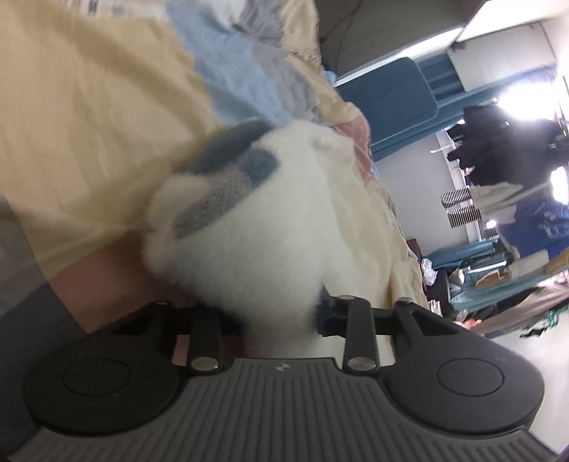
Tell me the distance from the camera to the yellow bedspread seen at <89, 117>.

4.9 in

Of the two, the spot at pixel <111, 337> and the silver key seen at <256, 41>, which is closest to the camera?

Not in frame

